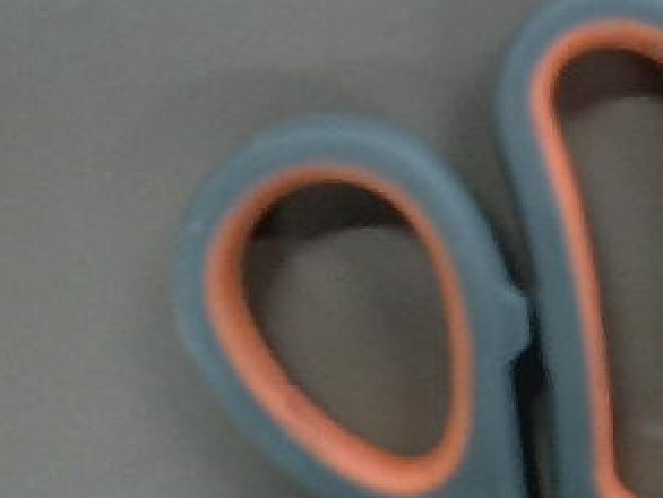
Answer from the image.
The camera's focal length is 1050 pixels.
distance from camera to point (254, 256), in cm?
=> 13.7 cm
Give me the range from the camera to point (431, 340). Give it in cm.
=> 13.2 cm
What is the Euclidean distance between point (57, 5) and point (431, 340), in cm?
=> 6.4 cm
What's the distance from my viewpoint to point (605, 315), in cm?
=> 12.9 cm
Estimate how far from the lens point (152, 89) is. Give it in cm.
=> 14.1 cm
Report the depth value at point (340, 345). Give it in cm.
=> 13.6 cm
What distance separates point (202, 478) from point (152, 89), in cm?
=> 5.2 cm
